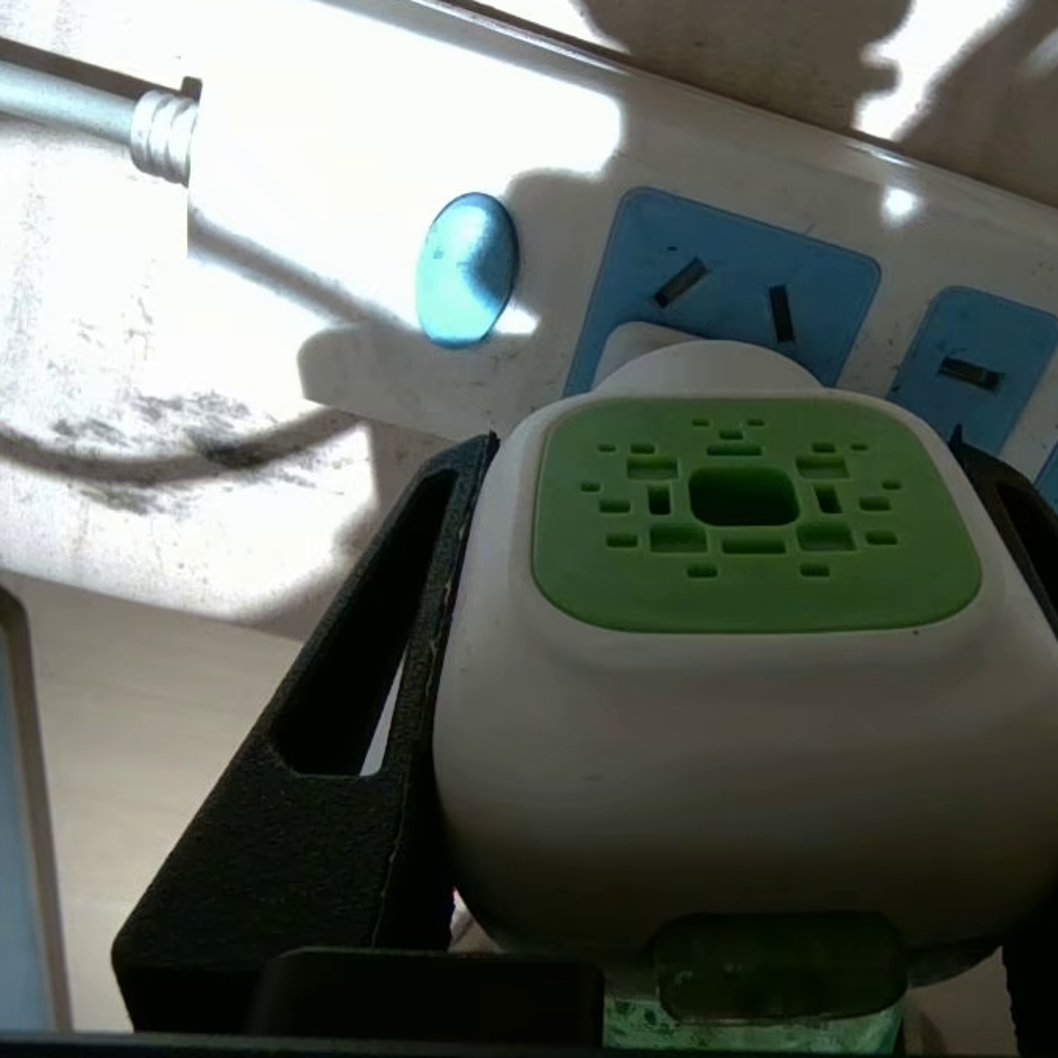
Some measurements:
Before I go further, how long is the small round blue button at [462, 248]? Answer in centimetres. A rough figure will do. Format: JSON
Answer: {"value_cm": 2}
Measure how far the small round blue button at [462, 248] and the power strip at [1005, 309] are from each other. Answer in centimetres. A rough figure will do. Format: JSON
Answer: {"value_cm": 7}
